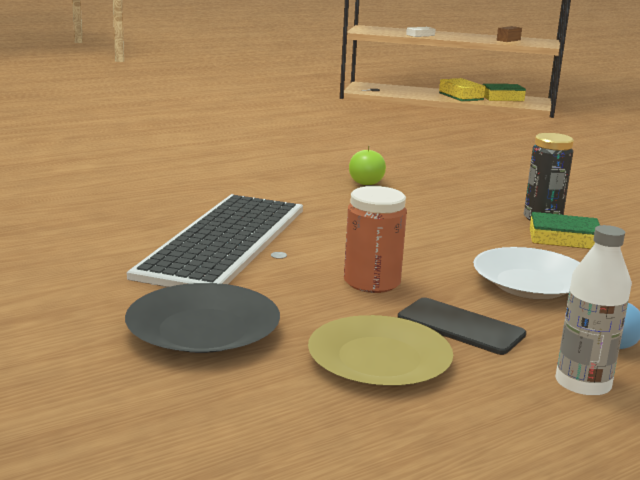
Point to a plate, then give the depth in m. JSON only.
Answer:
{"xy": [202, 317], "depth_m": 1.063}

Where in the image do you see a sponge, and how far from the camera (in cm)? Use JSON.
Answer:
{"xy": [563, 230], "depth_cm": 134.5}

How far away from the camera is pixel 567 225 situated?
1.36 metres

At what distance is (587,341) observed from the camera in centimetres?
92.0

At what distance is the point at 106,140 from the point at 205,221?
57.3cm

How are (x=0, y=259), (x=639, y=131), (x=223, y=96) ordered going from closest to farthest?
(x=0, y=259), (x=639, y=131), (x=223, y=96)

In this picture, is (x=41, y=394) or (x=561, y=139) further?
(x=561, y=139)

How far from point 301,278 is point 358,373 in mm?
279

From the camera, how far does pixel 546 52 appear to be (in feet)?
7.07

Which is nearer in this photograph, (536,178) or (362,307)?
(362,307)

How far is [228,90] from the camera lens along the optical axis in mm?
2335

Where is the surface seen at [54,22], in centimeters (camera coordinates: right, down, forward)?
(-103.1, -84.4, 337.5)

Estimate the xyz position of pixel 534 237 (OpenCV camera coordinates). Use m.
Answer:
(0.335, -0.004, 1.357)

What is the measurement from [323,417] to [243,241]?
446 millimetres

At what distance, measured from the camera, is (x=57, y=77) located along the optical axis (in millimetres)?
2394

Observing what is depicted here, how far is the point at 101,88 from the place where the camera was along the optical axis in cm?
228.7

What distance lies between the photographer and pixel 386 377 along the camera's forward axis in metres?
0.94

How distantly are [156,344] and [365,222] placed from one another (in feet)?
1.06

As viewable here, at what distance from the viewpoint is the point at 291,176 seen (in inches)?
64.36
